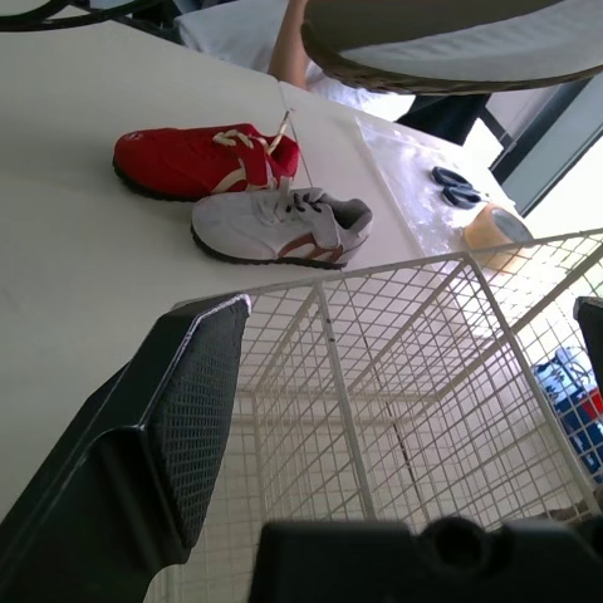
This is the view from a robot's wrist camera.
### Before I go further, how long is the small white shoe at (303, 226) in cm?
16 cm

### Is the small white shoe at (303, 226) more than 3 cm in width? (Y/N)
Y

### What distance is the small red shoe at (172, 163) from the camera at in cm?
42 cm

